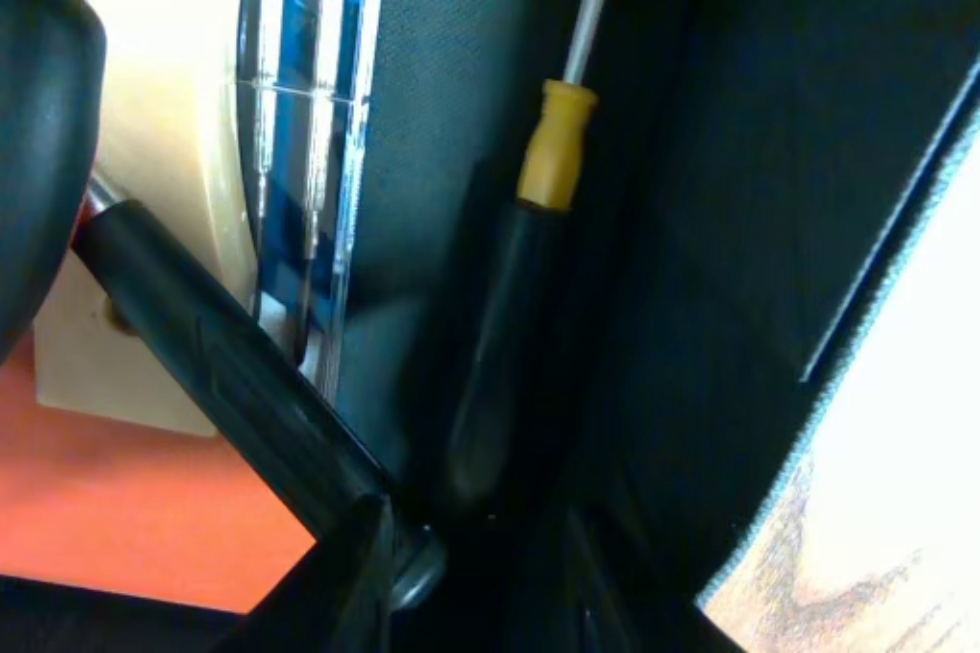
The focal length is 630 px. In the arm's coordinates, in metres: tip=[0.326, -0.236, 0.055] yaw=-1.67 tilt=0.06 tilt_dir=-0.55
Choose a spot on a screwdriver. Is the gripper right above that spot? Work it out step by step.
Screwdriver: pixel (483, 386)
Spot straight below the gripper: (476, 400)
Offset right in the picture: about 0.002 m
Offset up in the picture: about 0.002 m
Picture right, in the arm's axes = (cos(yaw), sin(yaw)) = (cos(-1.67), sin(-1.67)) = (-0.099, -0.995)
Picture up, in the arm's axes = (-sin(yaw), cos(yaw)) = (0.995, -0.099)
Move = offset right * picture right + offset up * picture up = 0.002 * (-0.099, -0.995) + 0.002 * (0.995, -0.099) = (0.002, -0.002) m
Goal = tip + move = (0.326, -0.236) + (0.002, -0.002) = (0.328, -0.238) m
Distance to move = sqrt(0.002^2 + (-0.002)^2) = 0.003 m
Lined up (within 0.02 m)? 0.003 < 0.02, so yes
